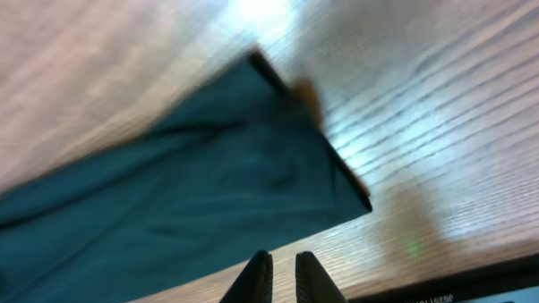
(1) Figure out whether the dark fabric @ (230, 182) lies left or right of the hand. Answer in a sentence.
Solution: For alignment with the dark fabric @ (230, 182), the direction of travel is left.
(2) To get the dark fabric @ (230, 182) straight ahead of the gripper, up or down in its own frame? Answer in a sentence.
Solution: In the tool frame, the vertical direction toward the dark fabric @ (230, 182) is down.
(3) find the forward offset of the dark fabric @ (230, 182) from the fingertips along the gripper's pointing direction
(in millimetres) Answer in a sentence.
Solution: The forward distance from the fingertips along the gripper's axis to the dark fabric @ (230, 182) is 110 mm.
